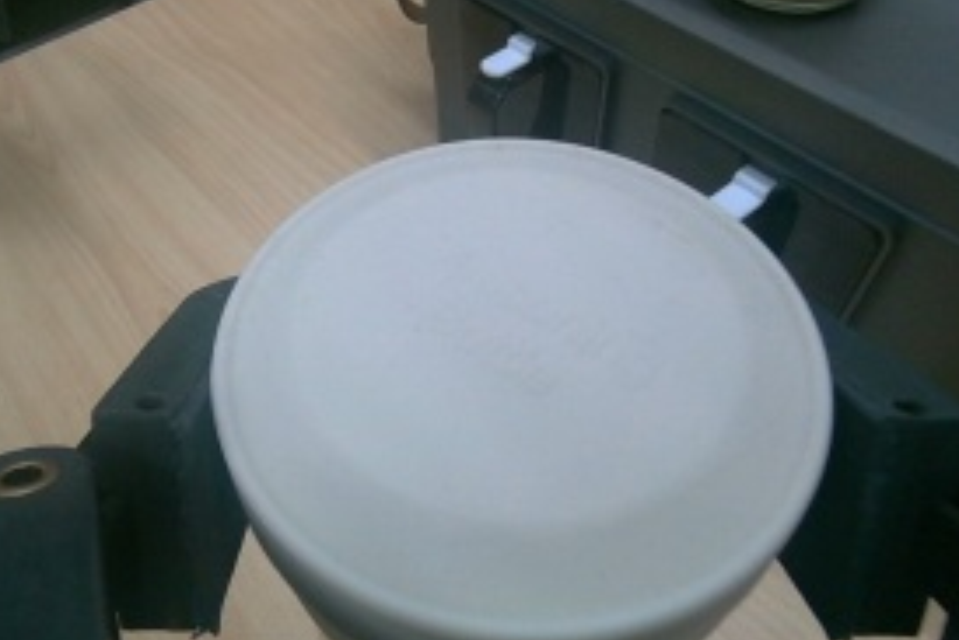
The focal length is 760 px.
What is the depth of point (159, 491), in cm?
7.1
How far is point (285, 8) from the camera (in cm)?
62.5
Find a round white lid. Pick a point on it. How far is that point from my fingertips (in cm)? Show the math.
Where the fingertips would meet: at (482, 321), depth ≈ 11.2 cm
Round white lid: at (519, 389), depth ≈ 7.4 cm
Forward = object depth - fingertip depth = 7.4 - 11.2 = -3.8 cm
Right of the fingertips ≈ 0.1 cm
Down from the fingertips ≈ 0.4 cm
Distance = √(forward² + right² + down²) = √((-3.8)² + 0.1² + 0.4²) = 3.8 cm
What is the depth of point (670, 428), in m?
0.070
